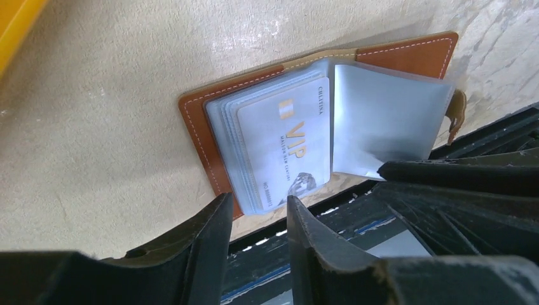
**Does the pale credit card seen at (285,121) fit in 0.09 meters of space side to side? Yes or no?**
Yes.

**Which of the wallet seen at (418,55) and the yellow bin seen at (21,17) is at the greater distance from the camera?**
I'd go with the wallet.

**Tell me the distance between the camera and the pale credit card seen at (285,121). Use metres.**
0.151 meters, roughly.

